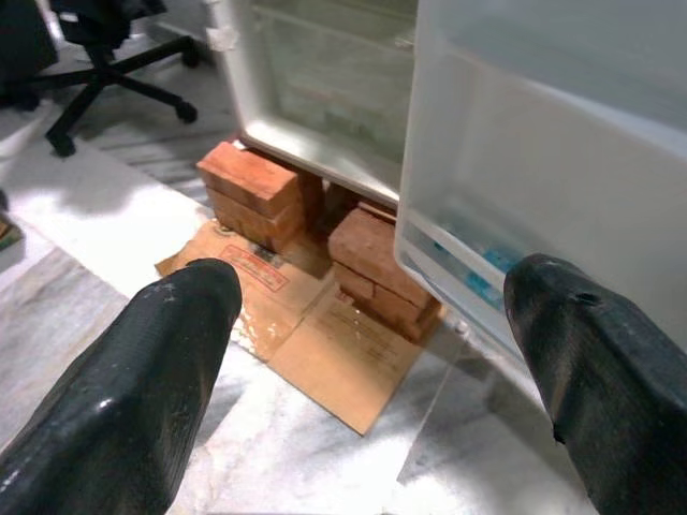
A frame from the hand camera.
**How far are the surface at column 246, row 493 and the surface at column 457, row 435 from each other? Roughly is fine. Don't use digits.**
thirty-nine centimetres

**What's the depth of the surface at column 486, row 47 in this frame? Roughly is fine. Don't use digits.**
thirty-six centimetres

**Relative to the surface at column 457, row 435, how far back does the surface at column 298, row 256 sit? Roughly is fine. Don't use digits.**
twenty-three centimetres

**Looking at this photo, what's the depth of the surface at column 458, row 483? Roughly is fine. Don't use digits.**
seventy-four centimetres

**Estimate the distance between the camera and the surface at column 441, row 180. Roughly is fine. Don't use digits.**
fifty-one centimetres

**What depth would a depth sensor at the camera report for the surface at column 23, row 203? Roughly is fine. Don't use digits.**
one hundred fifteen centimetres

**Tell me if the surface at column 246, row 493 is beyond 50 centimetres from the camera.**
yes

